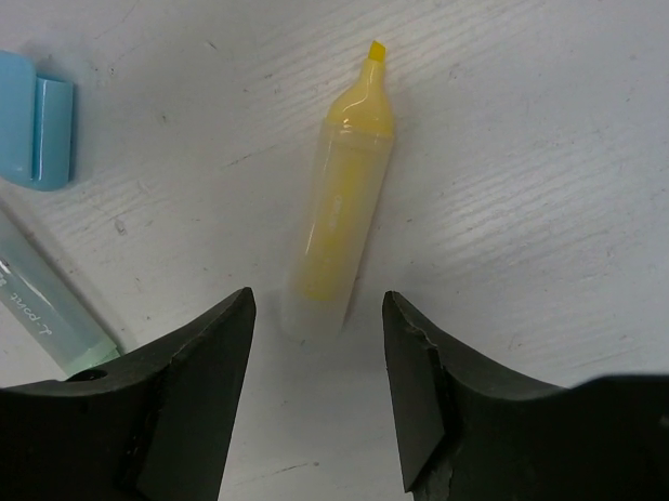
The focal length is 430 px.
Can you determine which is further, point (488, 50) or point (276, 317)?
point (276, 317)

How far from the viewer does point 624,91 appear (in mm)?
132

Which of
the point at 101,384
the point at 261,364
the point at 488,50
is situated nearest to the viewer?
the point at 101,384

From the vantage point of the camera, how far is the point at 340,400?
17.7 centimetres

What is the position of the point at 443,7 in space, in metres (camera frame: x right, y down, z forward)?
(0.034, -0.075, 0.130)

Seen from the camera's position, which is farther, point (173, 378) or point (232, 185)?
point (232, 185)

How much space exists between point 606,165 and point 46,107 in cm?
18.7

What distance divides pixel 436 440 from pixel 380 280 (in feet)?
0.290

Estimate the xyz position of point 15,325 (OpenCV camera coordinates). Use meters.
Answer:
(-0.140, 0.033, 0.185)

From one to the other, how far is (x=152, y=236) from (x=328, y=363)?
0.086m

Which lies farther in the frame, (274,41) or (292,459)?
(292,459)

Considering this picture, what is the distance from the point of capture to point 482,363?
0.086 meters

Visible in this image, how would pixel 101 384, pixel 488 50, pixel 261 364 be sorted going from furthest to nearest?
1. pixel 261 364
2. pixel 488 50
3. pixel 101 384

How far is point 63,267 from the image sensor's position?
173 mm

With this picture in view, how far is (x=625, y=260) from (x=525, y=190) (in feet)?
0.144

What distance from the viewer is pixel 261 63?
0.141 m

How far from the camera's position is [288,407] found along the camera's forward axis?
0.181 m

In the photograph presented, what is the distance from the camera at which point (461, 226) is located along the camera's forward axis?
0.150 metres

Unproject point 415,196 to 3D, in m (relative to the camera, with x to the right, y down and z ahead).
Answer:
(0.028, -0.019, 0.149)

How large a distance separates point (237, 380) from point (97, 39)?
124mm

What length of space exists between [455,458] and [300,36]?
5.05 inches

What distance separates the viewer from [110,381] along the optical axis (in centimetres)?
7.2

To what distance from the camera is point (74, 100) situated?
0.151 metres
